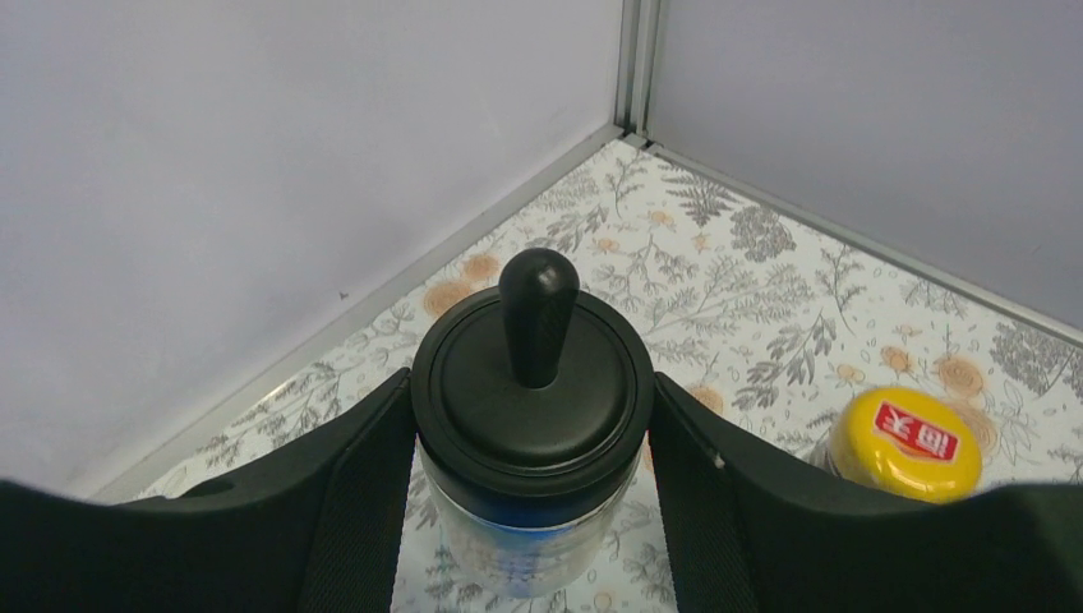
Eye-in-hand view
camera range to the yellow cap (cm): 14
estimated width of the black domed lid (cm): 6
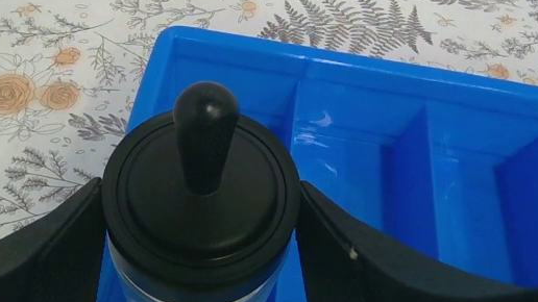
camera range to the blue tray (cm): 33
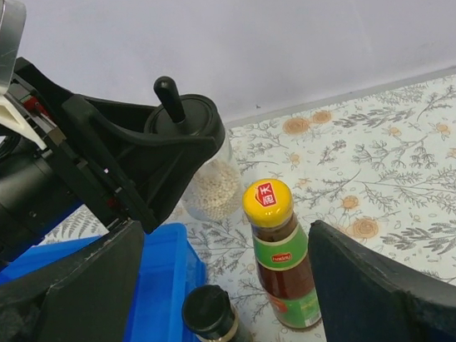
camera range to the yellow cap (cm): 23
